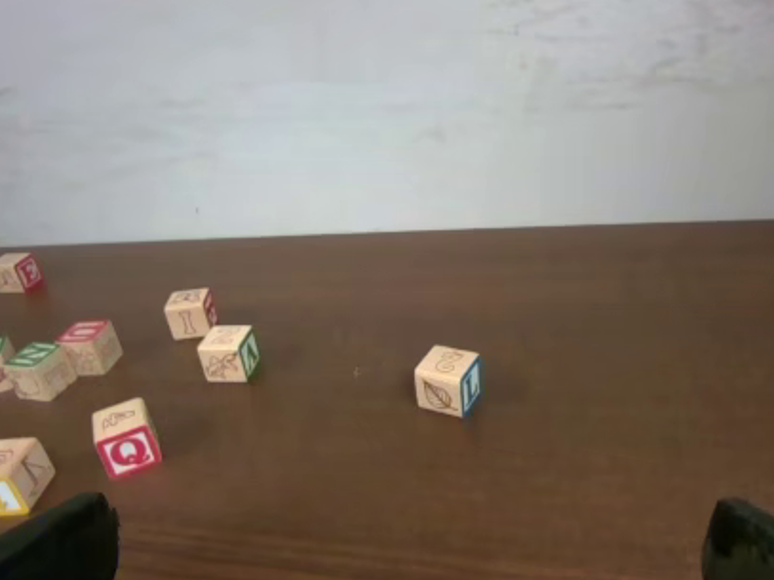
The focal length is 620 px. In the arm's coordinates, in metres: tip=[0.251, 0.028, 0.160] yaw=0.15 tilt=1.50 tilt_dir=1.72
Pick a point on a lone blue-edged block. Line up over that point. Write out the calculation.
Lone blue-edged block: at (457, 379)
Going straight down, the gripper lands: below the picture
Offset right in the picture ~ 0.014 m
Offset up in the picture ~ 0.231 m
Picture right, in the arm's axes = (cos(yaw), sin(yaw)) = (cos(0.15), sin(0.15)) = (0.989, 0.149)
Picture up, in the arm's axes = (-sin(yaw), cos(yaw)) = (-0.149, 0.989)
Move = offset right * picture right + offset up * picture up = 0.014 * (0.989, 0.149) + 0.231 * (-0.149, 0.989) = (-0.021, 0.231) m
Goal = tip + move = (0.251, 0.028) + (-0.021, 0.231) = (0.230, 0.259) m
Distance to move = sqrt((-0.021)**2 + 0.231**2) = 0.232 m
Lined up already (within 0.02 m)? 0.232 >= 0.02, so no
